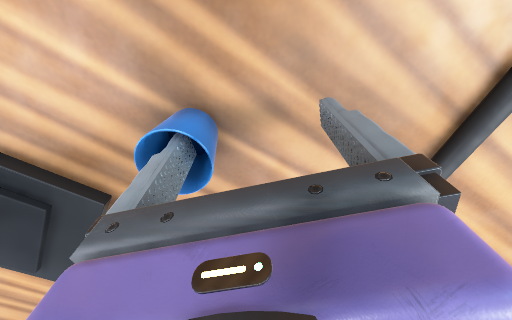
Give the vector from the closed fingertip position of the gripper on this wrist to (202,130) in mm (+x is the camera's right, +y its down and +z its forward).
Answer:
(-42, 3, -8)

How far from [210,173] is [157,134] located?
63 millimetres

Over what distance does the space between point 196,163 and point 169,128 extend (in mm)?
67

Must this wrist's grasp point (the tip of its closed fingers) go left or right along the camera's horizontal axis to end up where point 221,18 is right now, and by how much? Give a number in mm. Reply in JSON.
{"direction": "left", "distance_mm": 26}

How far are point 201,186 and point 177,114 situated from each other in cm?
6.7

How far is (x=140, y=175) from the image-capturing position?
13.0 cm

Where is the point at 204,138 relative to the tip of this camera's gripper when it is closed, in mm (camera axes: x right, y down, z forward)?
(-38, 10, -14)

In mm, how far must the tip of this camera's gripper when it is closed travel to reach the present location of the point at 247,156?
62

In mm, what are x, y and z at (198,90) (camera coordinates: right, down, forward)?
(-54, -65, 204)

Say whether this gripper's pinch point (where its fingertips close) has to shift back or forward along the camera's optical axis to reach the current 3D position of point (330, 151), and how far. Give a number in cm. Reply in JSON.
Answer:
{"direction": "forward", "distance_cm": 5.5}

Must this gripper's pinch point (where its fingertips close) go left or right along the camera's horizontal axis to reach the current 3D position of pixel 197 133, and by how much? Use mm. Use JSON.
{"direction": "left", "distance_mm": 43}

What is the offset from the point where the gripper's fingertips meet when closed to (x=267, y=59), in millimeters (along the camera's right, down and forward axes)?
(12, -61, 7)

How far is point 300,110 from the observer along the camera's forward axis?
214 mm

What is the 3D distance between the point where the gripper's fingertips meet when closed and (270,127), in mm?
44

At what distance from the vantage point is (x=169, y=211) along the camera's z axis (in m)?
0.08

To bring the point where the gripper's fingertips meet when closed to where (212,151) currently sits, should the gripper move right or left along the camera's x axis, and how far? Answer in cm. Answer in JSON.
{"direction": "left", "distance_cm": 3.3}

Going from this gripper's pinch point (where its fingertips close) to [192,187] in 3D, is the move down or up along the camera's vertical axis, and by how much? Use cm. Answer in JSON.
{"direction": "down", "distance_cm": 5.0}

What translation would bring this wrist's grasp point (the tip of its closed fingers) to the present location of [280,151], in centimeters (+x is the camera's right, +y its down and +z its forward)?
(2.9, 1.7, 5.4)

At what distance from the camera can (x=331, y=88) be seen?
20.4 centimetres

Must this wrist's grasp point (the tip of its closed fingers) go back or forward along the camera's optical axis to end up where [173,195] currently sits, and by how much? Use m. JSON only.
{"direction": "back", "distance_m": 0.044}
